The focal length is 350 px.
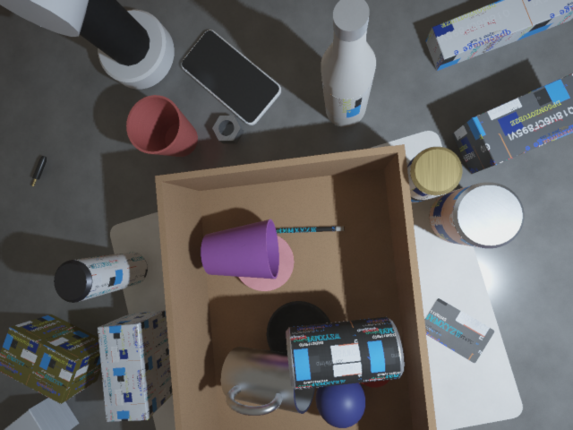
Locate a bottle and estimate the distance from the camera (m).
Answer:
[348,64], 0.344 m

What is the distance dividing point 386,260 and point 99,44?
496mm

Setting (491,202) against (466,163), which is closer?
(491,202)

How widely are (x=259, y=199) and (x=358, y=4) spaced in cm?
30.2

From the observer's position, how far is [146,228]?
21.99 inches

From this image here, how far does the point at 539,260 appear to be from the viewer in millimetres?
471

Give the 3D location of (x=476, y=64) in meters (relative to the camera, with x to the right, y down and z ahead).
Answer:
(0.270, -0.214, 0.491)

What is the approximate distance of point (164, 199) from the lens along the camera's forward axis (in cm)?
43.0

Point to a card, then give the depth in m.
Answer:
[457,331], 0.483 m

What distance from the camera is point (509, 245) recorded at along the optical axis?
0.48m

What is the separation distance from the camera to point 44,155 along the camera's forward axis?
0.59 metres

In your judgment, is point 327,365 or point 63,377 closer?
point 327,365

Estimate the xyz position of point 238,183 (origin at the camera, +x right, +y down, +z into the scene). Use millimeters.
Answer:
(-69, -46, 502)

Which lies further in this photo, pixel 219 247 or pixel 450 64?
pixel 450 64

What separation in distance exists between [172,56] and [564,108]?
21.36 inches

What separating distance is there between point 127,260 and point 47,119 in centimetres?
30.0

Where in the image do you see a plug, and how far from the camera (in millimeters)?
(38, 169), 581 millimeters

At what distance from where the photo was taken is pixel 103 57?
1.772ft

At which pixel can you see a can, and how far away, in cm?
(478, 216), 38.2 cm

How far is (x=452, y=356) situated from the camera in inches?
19.06

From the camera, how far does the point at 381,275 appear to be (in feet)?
1.64
